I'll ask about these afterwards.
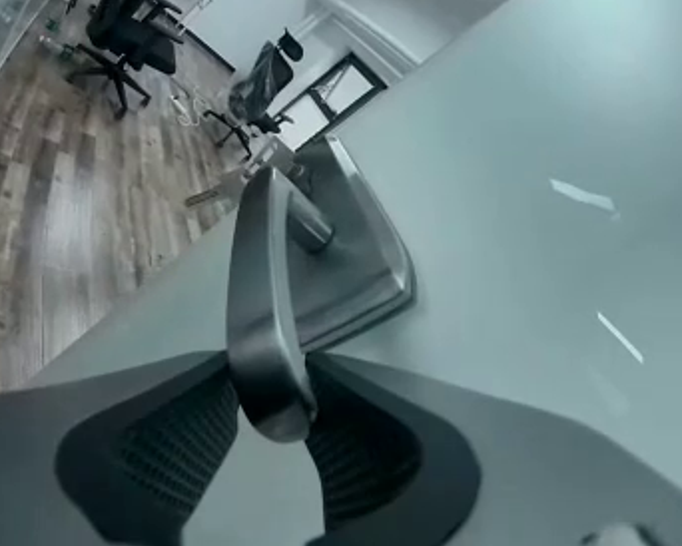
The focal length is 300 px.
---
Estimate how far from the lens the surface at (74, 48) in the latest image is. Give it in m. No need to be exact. 1.08 m
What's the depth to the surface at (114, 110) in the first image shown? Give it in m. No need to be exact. 1.34 m
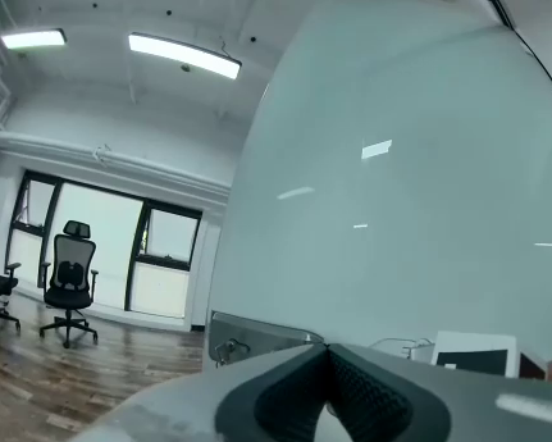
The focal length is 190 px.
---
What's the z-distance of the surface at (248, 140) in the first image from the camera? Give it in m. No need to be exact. 2.60 m
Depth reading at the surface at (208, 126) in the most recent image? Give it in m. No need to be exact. 2.79 m
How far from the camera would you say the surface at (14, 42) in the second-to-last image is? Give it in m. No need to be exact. 0.69 m
